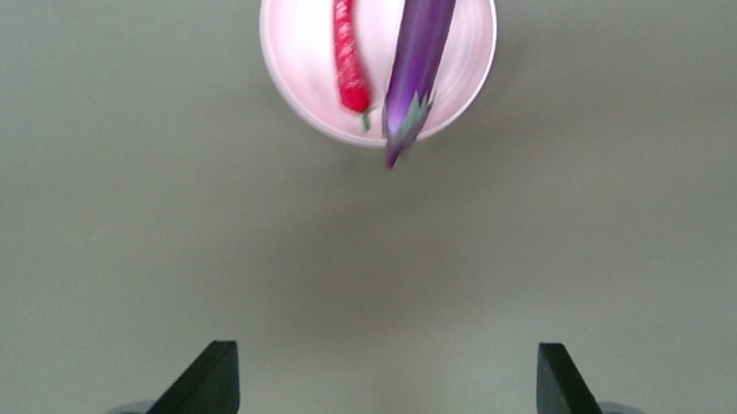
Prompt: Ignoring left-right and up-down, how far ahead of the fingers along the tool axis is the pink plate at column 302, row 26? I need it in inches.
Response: 11.4 in

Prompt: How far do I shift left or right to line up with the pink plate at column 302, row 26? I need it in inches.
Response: left 3.7 in

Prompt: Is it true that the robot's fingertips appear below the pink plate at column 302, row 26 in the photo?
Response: yes

